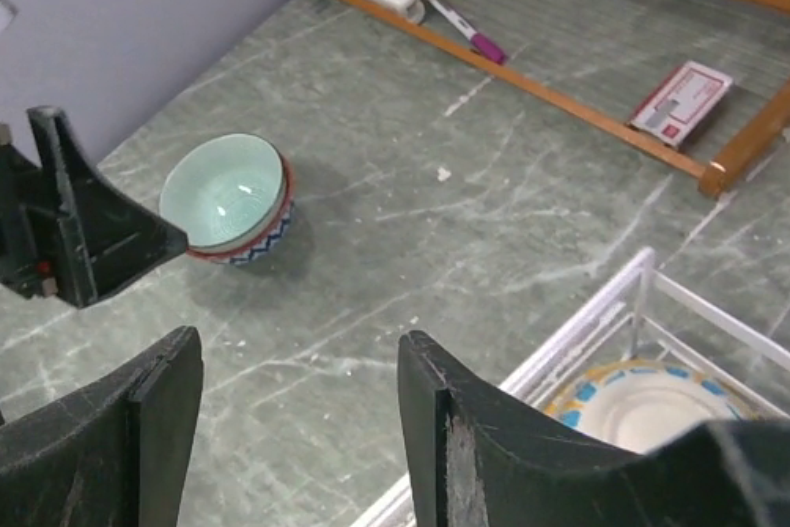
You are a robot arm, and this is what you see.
Which direction in the image should the pale teal bowl near [222, 194] move to be in line with the gripper? Say right or left.
=> right
The pale teal bowl near [222, 194]: which way does the small red-and-white box near [683, 99] have to move to get there, right or left?
=> left
In screen terms, is the small red-and-white box near [683, 99] up or down from the pale teal bowl near [222, 194]?
=> up
